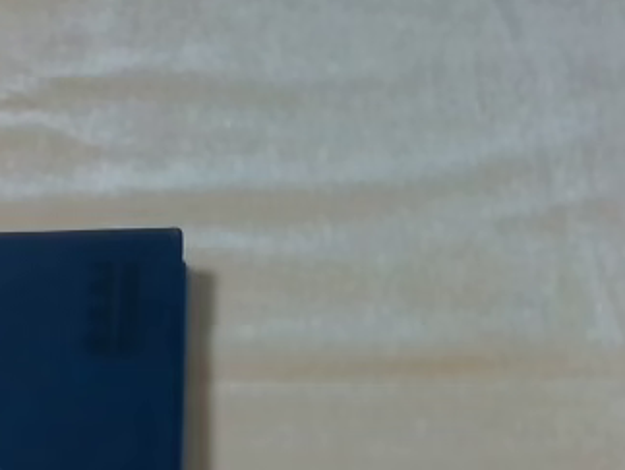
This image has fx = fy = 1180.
Which is the more faraway one, the spot at <349, 380> or the spot at <142, 147>?
The spot at <142, 147>.
how far apart the spot at <200, 271> and the spot at <238, 393>
(in inches)
2.3 inches.
Roughly how far is the spot at <248, 58> from the spot at <420, 469> in the actual scene? (in inches)
8.7 inches.
Depth estimate for the spot at <420, 469>, please. (in inches)
15.8 inches.
Could you tell me how far apart the spot at <59, 122> and the spot at <349, 380> really are? (in inches)
7.0 inches.
distance from camera to the spot at <200, 271>? (in inches)
18.0 inches.
